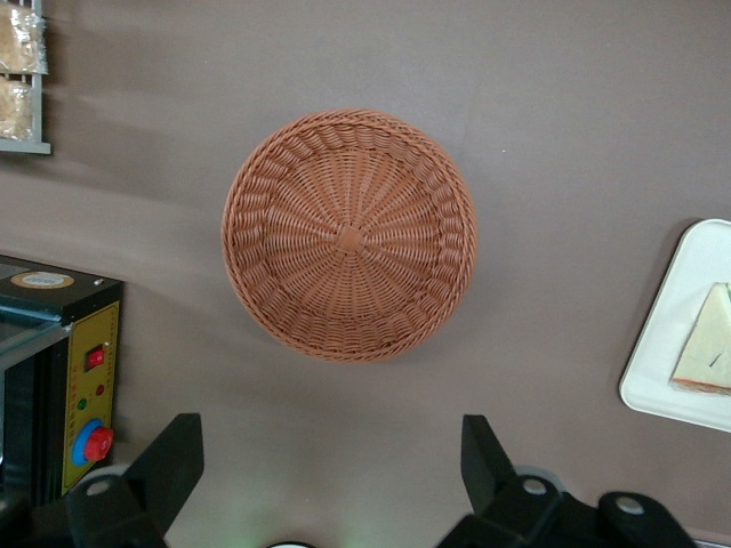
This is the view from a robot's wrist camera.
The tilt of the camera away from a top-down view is 14 deg.
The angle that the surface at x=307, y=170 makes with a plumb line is 87 deg.
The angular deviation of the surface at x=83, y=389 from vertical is 1 deg.
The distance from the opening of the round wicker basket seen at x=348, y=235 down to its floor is 4.3 cm.
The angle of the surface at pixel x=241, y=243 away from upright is 29 deg.
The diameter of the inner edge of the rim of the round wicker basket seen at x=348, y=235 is 27.4 cm.
